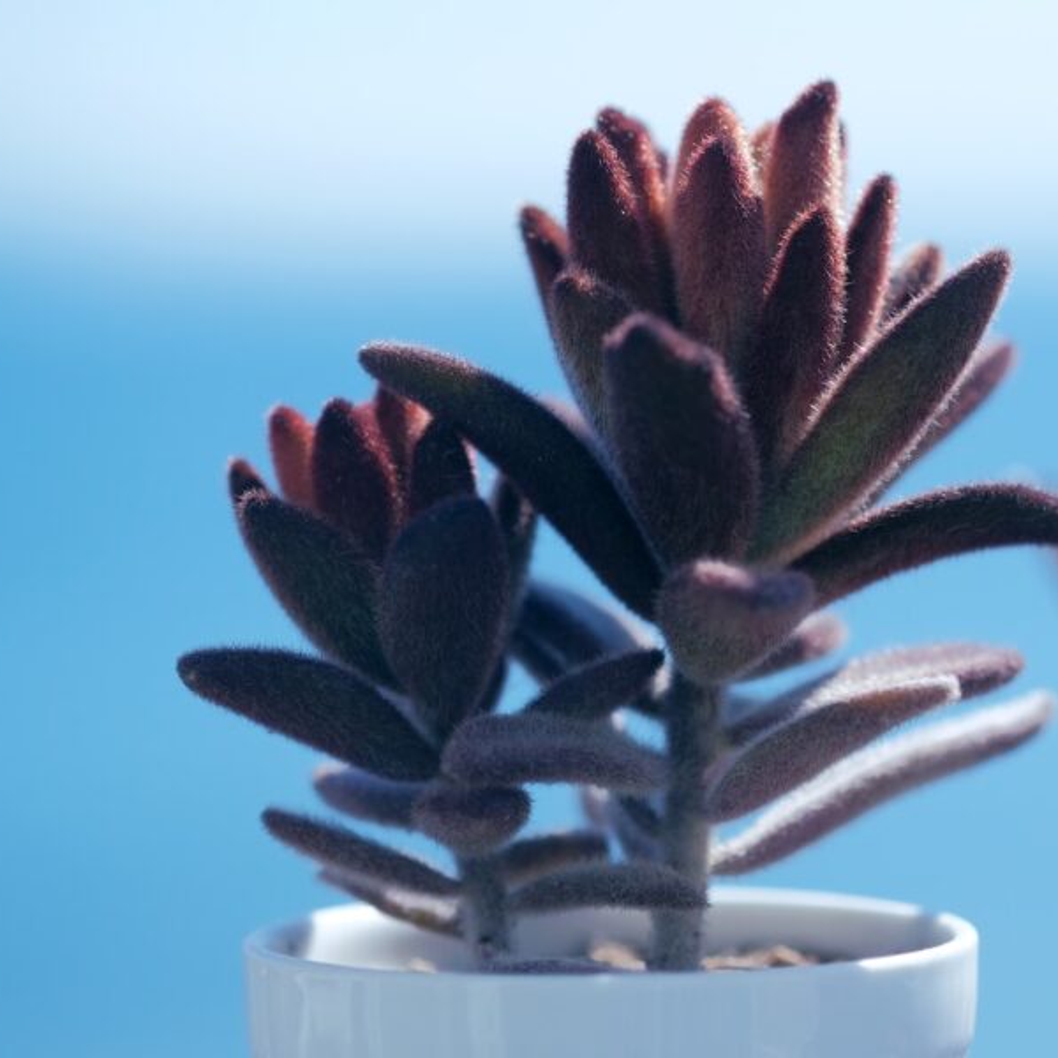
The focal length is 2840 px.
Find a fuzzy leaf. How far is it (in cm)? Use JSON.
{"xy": [882, 780], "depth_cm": 34.6}
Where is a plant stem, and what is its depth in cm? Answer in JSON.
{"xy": [688, 815], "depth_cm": 32.6}
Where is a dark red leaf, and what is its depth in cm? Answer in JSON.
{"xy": [946, 533], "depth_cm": 31.8}
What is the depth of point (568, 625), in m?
0.360
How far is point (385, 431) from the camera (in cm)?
34.2
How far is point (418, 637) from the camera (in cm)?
31.8
